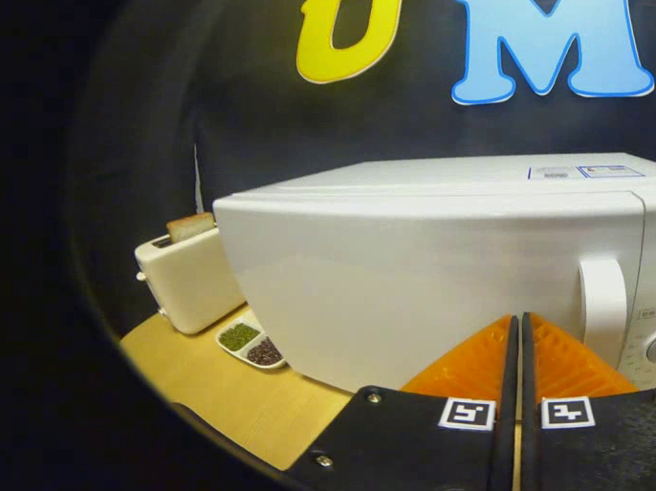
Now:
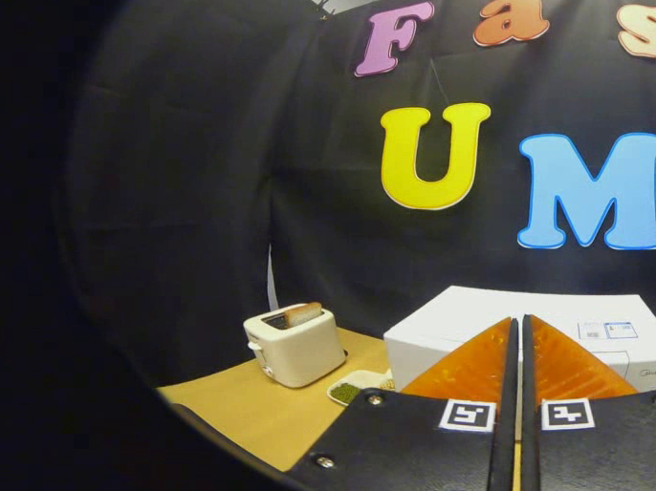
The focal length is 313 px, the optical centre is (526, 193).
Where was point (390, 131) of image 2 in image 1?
[309, 14]
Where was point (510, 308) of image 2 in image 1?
[429, 166]
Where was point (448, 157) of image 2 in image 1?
[368, 18]
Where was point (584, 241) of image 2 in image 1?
[541, 88]
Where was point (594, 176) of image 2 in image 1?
[546, 12]
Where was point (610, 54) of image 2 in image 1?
out of view
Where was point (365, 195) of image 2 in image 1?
[280, 85]
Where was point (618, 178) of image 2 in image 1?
[578, 13]
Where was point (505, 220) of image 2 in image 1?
[435, 76]
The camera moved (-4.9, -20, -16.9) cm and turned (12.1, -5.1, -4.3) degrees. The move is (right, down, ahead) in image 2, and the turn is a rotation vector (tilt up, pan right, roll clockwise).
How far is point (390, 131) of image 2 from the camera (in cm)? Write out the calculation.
Same point in image 1: (309, 14)
Lens distortion: too large to triangulate
Depth by eye: about 76.6 cm
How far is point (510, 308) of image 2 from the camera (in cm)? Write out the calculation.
Same point in image 1: (429, 166)
Lens distortion: too large to triangulate
Depth by eye: about 51.6 cm
